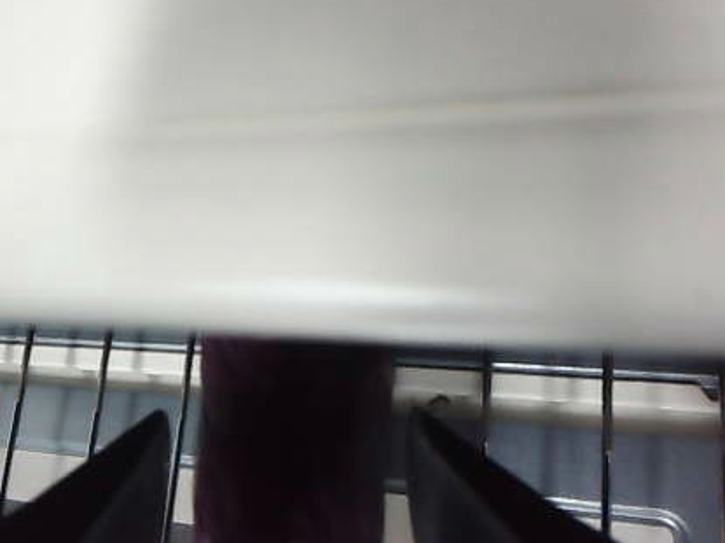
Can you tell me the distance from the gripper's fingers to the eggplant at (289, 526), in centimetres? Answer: around 1.6 centimetres
